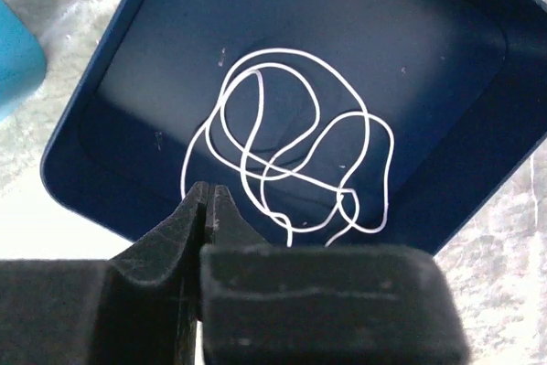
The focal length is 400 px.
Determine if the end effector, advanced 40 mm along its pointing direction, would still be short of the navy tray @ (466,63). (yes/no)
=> yes
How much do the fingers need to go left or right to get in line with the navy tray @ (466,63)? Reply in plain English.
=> 138 mm right, approximately.
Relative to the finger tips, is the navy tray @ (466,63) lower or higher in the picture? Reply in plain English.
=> In the picture, the navy tray @ (466,63) appears higher than the finger tips.
